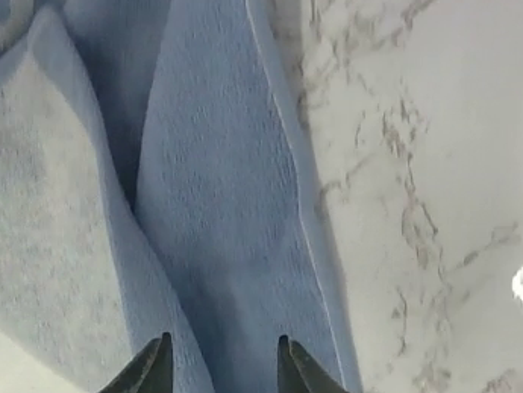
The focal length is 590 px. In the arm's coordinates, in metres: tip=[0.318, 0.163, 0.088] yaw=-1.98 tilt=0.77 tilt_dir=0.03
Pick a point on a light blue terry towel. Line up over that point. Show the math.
Light blue terry towel: at (87, 87)
Where the gripper would land: (301, 294)
Gap right in the picture ≈ -0.078 m
Gap up in the picture ≈ 0.075 m
Picture right, in the arm's axes = (cos(yaw), sin(yaw)) = (cos(-1.98), sin(-1.98)) = (-0.398, -0.917)
Picture up, in the arm's axes = (-sin(yaw), cos(yaw)) = (0.917, -0.398)
Move = gap right × picture right + gap up × picture up = -0.078 × (-0.398, -0.917) + 0.075 × (0.917, -0.398) = (0.100, 0.042) m
New position = tip + move = (0.318, 0.163) + (0.100, 0.042) = (0.418, 0.205) m
Length of the move = √(0.100² + 0.042²) = 0.108 m
Lined up already (within 0.02 m)? 0.108 ≥ 0.02, so no
